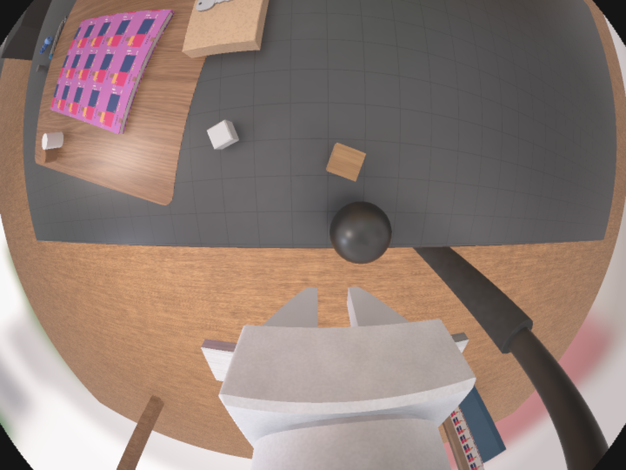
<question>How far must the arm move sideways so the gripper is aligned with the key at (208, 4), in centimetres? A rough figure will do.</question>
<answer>12cm to the left</answer>
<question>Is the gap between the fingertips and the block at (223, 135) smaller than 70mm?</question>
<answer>No</answer>
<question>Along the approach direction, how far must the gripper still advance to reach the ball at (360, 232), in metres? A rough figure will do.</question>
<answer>0.05m</answer>
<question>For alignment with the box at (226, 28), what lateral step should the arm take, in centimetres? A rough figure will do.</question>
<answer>9cm to the left</answer>
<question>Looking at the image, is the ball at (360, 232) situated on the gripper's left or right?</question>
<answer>Right</answer>
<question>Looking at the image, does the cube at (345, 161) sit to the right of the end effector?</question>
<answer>Yes</answer>
